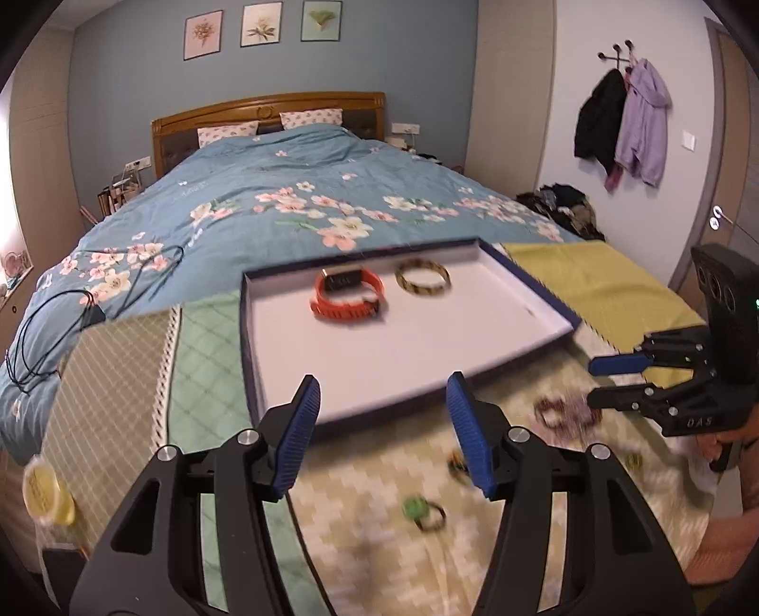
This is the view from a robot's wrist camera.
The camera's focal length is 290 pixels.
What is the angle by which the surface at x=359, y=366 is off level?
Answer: 1 degree
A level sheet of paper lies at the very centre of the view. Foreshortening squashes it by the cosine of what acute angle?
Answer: 51 degrees
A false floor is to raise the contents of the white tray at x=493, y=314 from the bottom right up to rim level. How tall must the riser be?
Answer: 24mm
